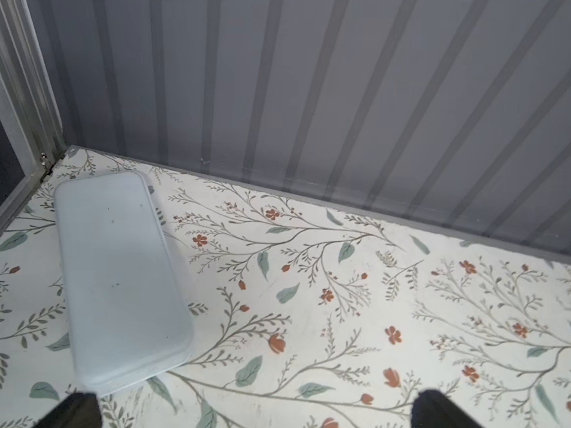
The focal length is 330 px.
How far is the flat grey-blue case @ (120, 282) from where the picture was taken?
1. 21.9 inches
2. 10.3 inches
2
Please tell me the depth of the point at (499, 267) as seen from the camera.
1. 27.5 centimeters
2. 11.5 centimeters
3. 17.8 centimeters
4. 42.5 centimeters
4
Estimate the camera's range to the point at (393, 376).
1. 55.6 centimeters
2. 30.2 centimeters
2
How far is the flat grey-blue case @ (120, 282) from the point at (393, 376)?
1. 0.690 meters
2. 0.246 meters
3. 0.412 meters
2
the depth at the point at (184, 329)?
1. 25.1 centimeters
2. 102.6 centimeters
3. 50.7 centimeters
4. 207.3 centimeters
1
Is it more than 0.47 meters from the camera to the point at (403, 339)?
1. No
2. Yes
1
